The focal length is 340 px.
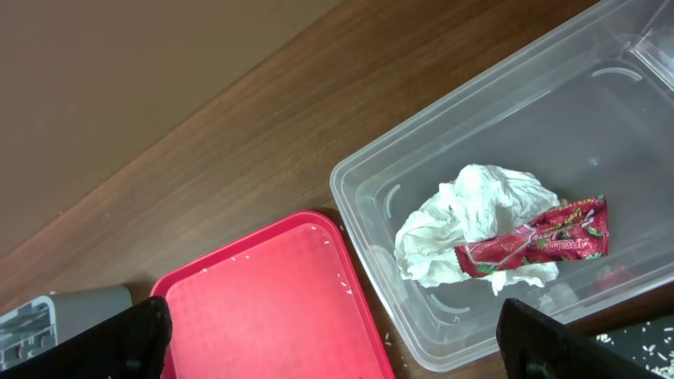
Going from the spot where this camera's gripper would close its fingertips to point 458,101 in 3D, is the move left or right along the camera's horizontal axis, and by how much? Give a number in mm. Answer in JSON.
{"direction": "right", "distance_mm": 105}

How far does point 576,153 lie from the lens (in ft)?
1.078

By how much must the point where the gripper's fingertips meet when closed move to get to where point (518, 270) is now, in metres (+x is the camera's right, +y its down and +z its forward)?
(0.164, 0.037, 0.205)

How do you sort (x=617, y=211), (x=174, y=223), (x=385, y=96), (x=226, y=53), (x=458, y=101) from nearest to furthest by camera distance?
(x=458, y=101), (x=617, y=211), (x=385, y=96), (x=226, y=53), (x=174, y=223)

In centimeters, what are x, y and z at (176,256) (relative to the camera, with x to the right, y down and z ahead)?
(-22.4, 9.7, 48.4)

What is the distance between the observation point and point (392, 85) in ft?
1.363

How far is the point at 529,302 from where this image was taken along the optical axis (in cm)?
31.9

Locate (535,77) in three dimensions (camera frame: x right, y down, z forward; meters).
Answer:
(0.188, -0.104, 0.316)

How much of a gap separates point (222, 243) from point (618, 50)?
48.8cm

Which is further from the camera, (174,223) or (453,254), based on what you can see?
(174,223)

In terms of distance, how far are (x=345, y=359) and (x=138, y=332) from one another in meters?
0.335

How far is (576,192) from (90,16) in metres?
0.503

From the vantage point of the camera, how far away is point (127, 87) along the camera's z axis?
431 mm

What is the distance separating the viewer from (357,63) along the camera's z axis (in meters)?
0.438

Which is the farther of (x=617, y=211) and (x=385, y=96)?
(x=385, y=96)

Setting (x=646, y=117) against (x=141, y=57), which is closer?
(x=646, y=117)

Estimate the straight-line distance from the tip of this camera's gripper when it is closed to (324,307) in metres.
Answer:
0.313

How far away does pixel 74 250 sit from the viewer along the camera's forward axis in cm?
56.3

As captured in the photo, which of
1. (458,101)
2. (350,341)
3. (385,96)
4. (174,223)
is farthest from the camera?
(174,223)

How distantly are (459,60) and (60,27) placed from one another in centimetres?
41.8

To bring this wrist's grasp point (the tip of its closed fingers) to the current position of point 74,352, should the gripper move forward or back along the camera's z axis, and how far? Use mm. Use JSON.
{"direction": "back", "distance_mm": 32}

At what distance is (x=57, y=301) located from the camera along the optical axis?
1.364 ft

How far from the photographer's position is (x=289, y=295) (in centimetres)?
40.9

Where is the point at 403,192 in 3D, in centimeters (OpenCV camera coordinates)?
(7.8, 0.4, 38.1)

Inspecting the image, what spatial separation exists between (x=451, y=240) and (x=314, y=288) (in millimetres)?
166

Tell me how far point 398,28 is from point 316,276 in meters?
0.321

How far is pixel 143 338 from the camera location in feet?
0.269
